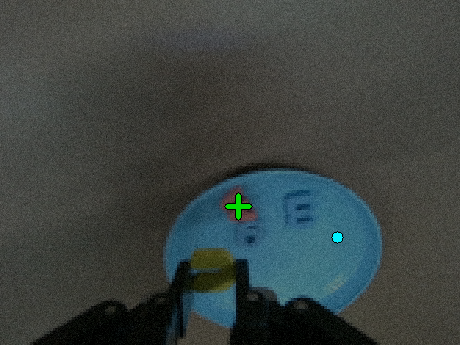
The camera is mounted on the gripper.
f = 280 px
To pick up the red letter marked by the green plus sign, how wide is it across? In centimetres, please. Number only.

2.2

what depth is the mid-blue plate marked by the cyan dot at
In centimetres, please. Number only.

26.5

